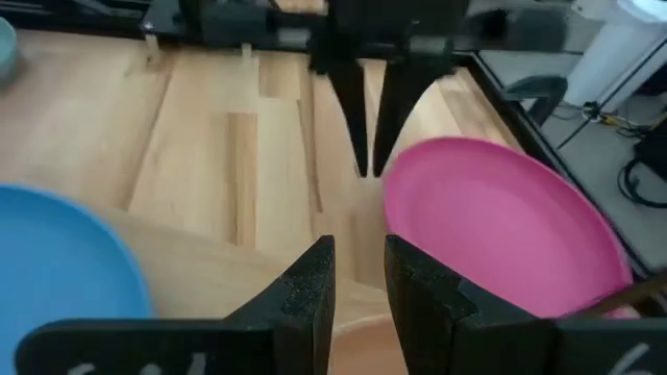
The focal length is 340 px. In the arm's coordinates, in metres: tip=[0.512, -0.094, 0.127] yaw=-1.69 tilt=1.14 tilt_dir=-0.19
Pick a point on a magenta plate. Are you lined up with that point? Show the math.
Magenta plate: at (500, 225)
Spot straight below the gripper: (315, 367)
Offset right in the picture ≈ 0.161 m
Offset up in the picture ≈ 0.123 m
Picture right, in the arm's axes = (cos(yaw), sin(yaw)) = (cos(-1.69), sin(-1.69)) = (-0.119, -0.993)
Picture up, in the arm's axes = (-sin(yaw), cos(yaw)) = (0.993, -0.119)
Move = offset right × picture right + offset up × picture up = 0.161 × (-0.119, -0.993) + 0.123 × (0.993, -0.119) = (0.103, -0.175) m
Goal = tip + move = (0.512, -0.094) + (0.103, -0.175) = (0.615, -0.269) m
Distance to move = √(0.103² + (-0.175)²) = 0.203 m
Lined up (within 0.02 m)? 0.203 ≥ 0.02, so no
